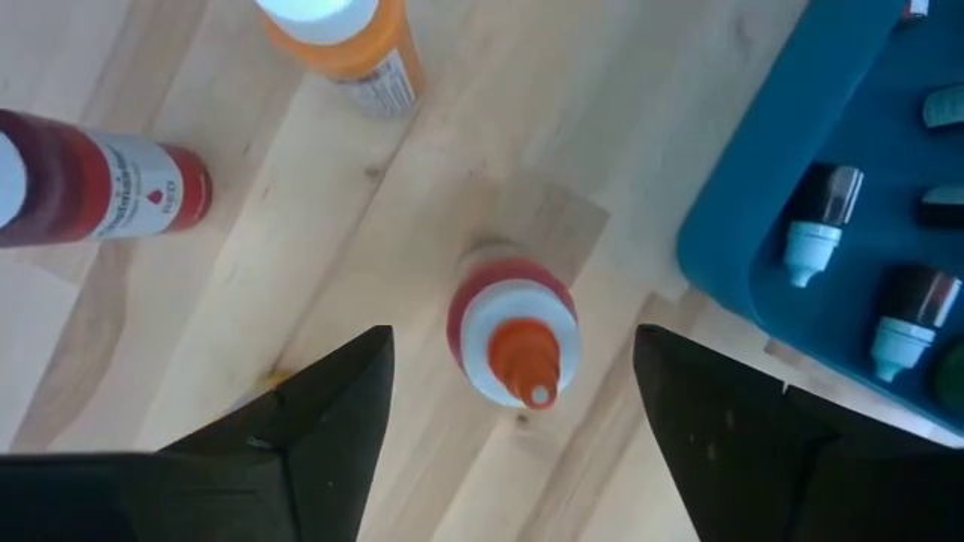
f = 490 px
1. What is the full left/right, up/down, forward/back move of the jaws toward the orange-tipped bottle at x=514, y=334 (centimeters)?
The orange-tipped bottle at x=514, y=334 is 0.3 centimeters to the left, 0.7 centimeters up and 0.4 centimeters back.
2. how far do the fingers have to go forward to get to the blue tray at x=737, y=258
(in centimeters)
Something like 4.9 centimeters.
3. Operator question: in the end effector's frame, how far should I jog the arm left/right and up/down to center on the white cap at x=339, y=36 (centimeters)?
To center the white cap at x=339, y=36 on the tool axis, the gripper moves 4.2 centimeters to the left and 6.6 centimeters up.
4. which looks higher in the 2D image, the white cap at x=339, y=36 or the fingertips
The white cap at x=339, y=36 is higher in the 2D image.
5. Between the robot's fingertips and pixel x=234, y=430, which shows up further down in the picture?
In the picture, pixel x=234, y=430 appears further down.
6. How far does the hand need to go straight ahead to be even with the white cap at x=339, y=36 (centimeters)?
Still 2.5 centimeters.
